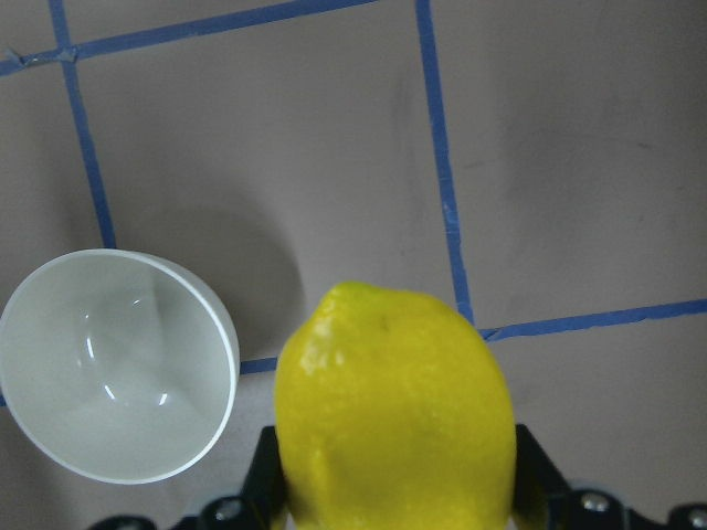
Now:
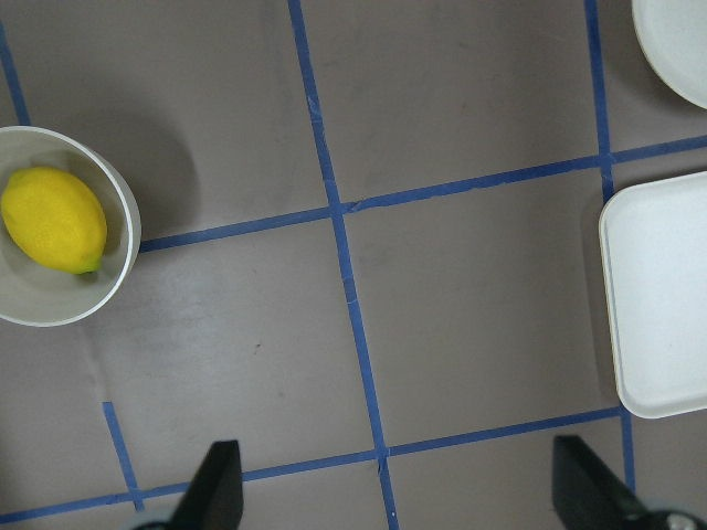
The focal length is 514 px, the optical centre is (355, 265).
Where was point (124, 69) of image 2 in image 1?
[224, 165]
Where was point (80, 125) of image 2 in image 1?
[169, 227]
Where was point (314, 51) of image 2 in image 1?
[455, 149]
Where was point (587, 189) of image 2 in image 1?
out of view
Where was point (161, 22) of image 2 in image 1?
[272, 112]
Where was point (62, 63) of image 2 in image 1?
[152, 156]
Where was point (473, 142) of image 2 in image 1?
[648, 263]
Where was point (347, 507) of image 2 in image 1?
out of view
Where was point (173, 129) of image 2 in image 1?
[279, 236]
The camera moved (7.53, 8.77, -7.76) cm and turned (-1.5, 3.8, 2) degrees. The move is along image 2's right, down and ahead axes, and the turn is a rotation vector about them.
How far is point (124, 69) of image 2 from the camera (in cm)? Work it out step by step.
Match in image 1: (224, 165)
Lens distortion: small
Corrected for the turn = (224, 165) rotated by (1.5, -3.8, -2) degrees = (182, 154)
Shift in y = 154 - 69 = 85 px
Pixels from centre = 154 - 265 = -111 px
Depth = (focal length * move down - pixels from centre * move ahead) / shift = (514 * 8.77 - (-111) * (-7.76)) / 85 = (4507.78 - 861.36) / 85 = 3646.42 / 85 = 42.9 cm
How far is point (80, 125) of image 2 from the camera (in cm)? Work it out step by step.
Match in image 1: (169, 227)
Lens distortion: small
Corrected for the turn = (169, 227) rotated by (1.5, -3.8, -2) degrees = (127, 220)
Shift in y = 220 - 125 = 95 px
Pixels from centre = 220 - 265 = -45 px
Depth = (focal length * move down - pixels from centre * move ahead) / shift = (514 * 8.77 - (-45) * (-7.76)) / 95 = (4507.78 - 349.2) / 95 = 4158.58 / 95 = 43.8 cm
